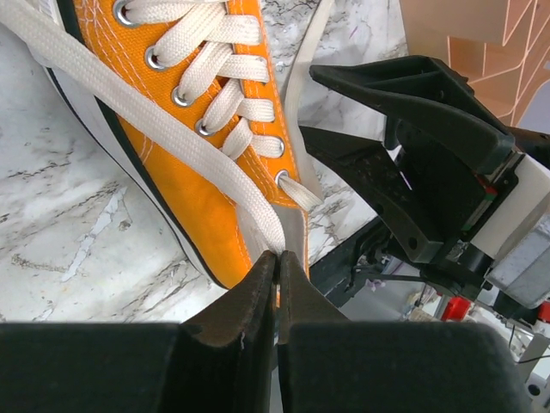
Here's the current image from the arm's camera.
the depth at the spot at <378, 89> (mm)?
210 mm
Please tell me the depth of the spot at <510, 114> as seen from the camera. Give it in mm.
440 mm
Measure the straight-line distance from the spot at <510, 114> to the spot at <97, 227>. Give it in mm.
470 mm
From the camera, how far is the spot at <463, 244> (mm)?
196 mm
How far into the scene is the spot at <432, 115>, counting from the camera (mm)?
191 mm
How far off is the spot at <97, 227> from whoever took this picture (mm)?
195 mm
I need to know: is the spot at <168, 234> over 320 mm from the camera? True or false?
false
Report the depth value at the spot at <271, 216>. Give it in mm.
137 mm
